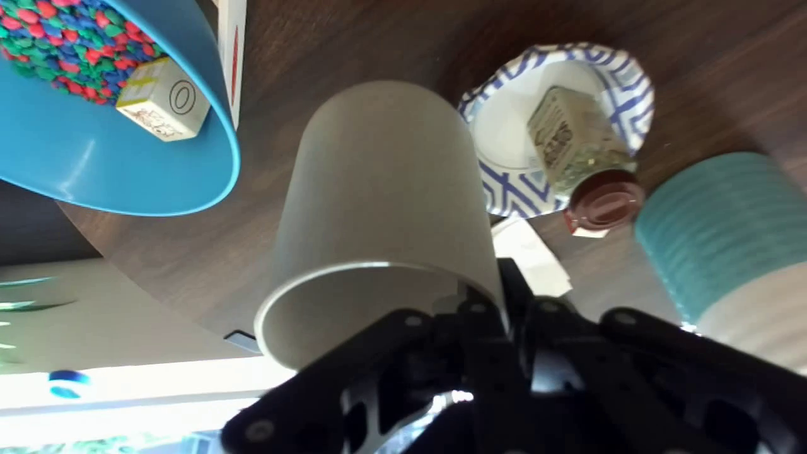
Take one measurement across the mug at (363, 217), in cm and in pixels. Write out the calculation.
True span ≈ 7.6 cm
Edges: (276, 241), (481, 186)
Span in pixels = sqrt((481 - 276)^2 + (241 - 186)^2) = 212 px
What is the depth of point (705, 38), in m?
0.33
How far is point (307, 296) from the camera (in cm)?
18.4
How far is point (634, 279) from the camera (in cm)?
54.9
